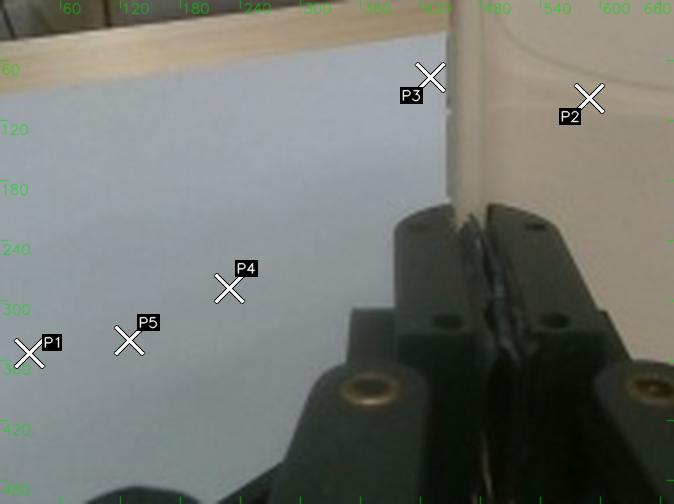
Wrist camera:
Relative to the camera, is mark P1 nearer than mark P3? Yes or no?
yes
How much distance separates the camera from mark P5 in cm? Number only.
25.3
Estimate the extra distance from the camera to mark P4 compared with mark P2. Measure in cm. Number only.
14.4
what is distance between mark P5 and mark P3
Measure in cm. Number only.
23.0
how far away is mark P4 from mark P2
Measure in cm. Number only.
17.1
